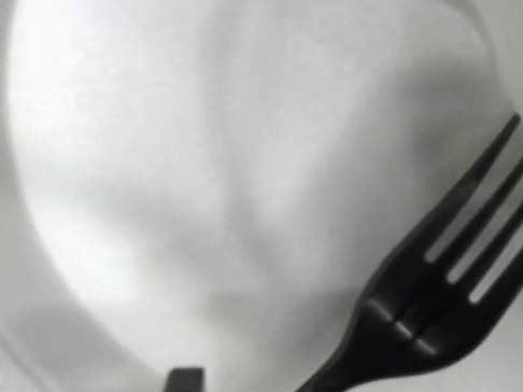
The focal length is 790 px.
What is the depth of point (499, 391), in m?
0.200
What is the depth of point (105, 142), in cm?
17.3
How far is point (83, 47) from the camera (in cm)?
16.5
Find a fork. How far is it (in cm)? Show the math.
Pixel: (418, 326)
Endpoints: (358, 297), (438, 370)
Size in the image = √((438 - 358)² + (370 - 297)²) = 108 px
Actual size ≈ 2.4 cm
Distance from the camera = focal length × actual size / size in the image = 790 × 2.4 / 108 = 17.6 cm
